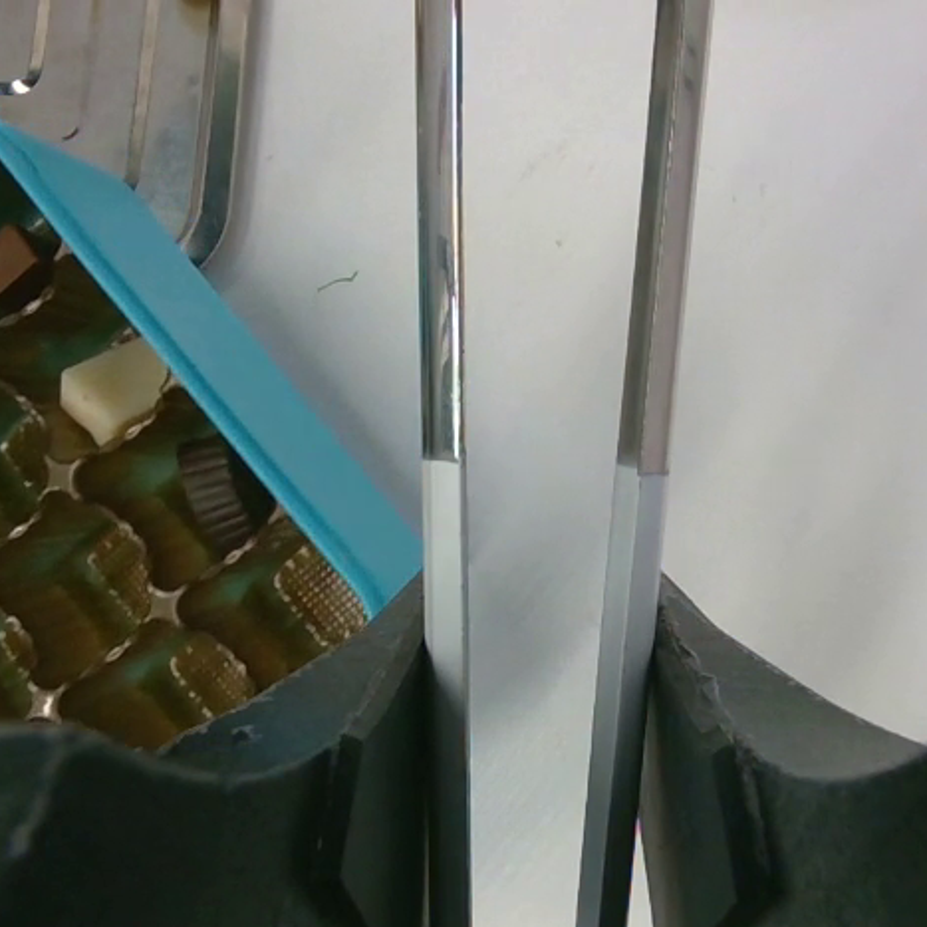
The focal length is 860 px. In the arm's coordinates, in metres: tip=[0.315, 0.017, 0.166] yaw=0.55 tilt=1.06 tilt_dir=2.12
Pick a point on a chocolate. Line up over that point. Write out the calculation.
Chocolate: at (6, 266)
Spot straight below the gripper: (542, 601)
Gap right in the image ≈ -0.145 m
Gap up in the image ≈ 0.085 m
Image right, in the arm's axes = (cos(yaw), sin(yaw)) = (cos(0.55), sin(0.55)) = (0.853, 0.523)
Image up, in the arm's axes = (-sin(yaw), cos(yaw)) = (-0.523, 0.853)
Move = gap right × image right + gap up × image up = -0.145 × (0.853, 0.523) + 0.085 × (-0.523, 0.853) = (-0.168, -0.003) m
Target = tip + move = (0.315, 0.017) + (-0.168, -0.003) = (0.147, 0.014) m
Length of the move = √((-0.168)² + (-0.003)²) = 0.168 m
Lined up before moving (within 0.02 m)? 0.168 ≥ 0.02, so no
